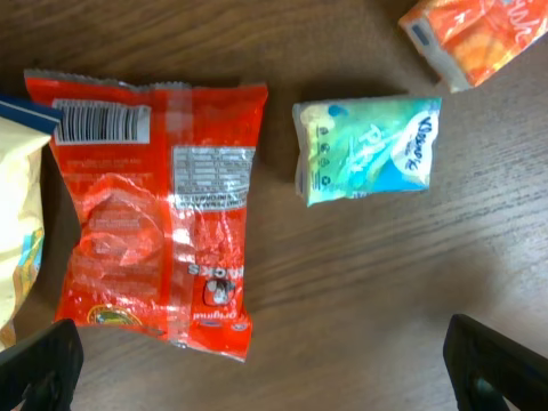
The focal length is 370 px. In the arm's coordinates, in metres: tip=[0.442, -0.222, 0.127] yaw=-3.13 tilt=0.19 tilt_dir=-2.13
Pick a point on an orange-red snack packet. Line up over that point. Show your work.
Orange-red snack packet: pixel (154, 143)
Going straight down, the gripper lands at: (244, 215)
Gap right in the image ≈ -0.042 m
Gap up in the image ≈ 0.037 m
Image right, in the arm's axes = (cos(yaw), sin(yaw)) = (cos(-3.13), sin(-3.13)) = (-1.000, -0.012)
Image up, in the arm's axes = (-sin(yaw), cos(yaw)) = (0.012, -1.000)
Move = gap right * image right + gap up * image up = -0.042 * (-1.000, -0.012) + 0.037 * (0.012, -1.000) = (0.042, -0.036) m
Goal = tip + move = (0.442, -0.222) + (0.042, -0.036) = (0.484, -0.258) m
Length of the move = sqrt(0.042^2 + (-0.036)^2) = 0.055 m
Lined up to begin with (within 0.02 m)? 0.055 >= 0.02, so no
